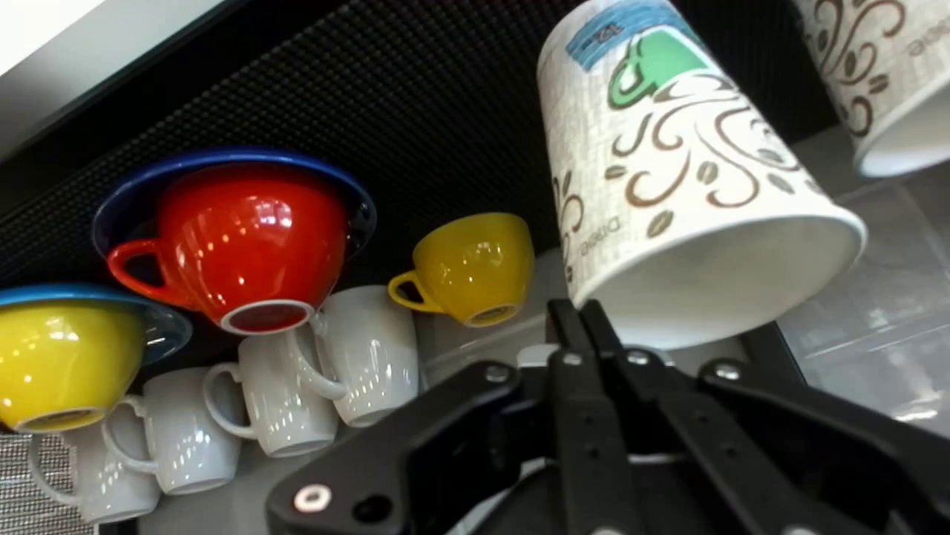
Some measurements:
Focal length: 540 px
If the red cup located at (249, 246) and the yellow cup located at (473, 257) got mixed up and traded places, where would the yellow cup located at (473, 257) sit relative to the red cup located at (249, 246) afterward, right or left?
left
If this photo were rotated 90 degrees clockwise, would the yellow cup located at (473, 257) be above or below the red cup located at (249, 246)?
below
Which side should I shove the blue saucer located at (166, 324) from, right or left, so it slides out of the frame across the more distant side edge?
left
